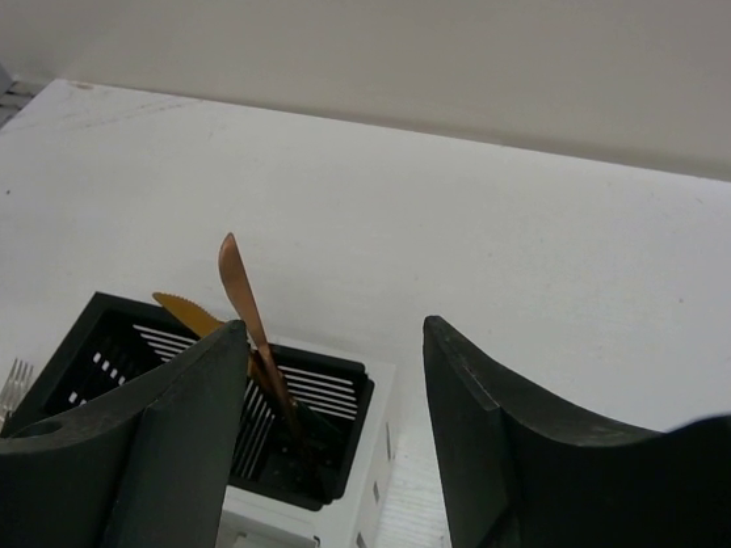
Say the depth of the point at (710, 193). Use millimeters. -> Roughly 543 millimeters from the viewpoint.
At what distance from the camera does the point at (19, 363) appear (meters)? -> About 0.464 meters from the camera.
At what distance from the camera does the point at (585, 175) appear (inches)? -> It's roughly 22.3 inches from the lens.
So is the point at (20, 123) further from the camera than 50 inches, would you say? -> No
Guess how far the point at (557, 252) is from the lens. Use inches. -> 20.0 inches from the camera.
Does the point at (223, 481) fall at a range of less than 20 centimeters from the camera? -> Yes
